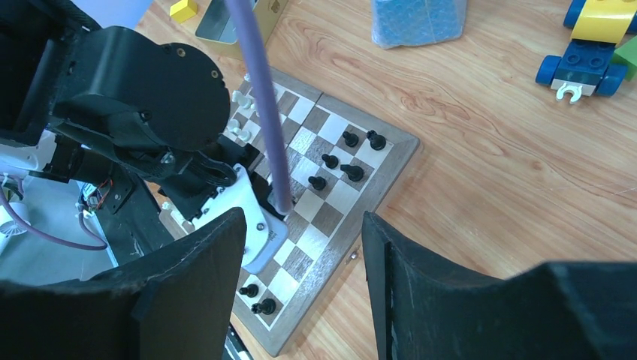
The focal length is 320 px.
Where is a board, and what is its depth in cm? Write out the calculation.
Position in the image: (324, 221)
Edge pixels: (243, 322), (348, 105)
Size in pixels = √((348 - 243)² + (322 - 105)²) = 241 px
Real size ≈ 28.8 cm
Distance = focal length · real size / size in pixels = 320 · 28.8 / 241 = 38.2 cm
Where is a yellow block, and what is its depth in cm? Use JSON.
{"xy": [596, 25], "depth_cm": 24.5}
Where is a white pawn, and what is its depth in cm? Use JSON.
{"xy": [244, 101], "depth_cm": 46.9}
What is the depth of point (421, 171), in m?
0.355
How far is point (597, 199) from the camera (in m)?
0.278
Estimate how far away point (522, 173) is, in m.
0.309
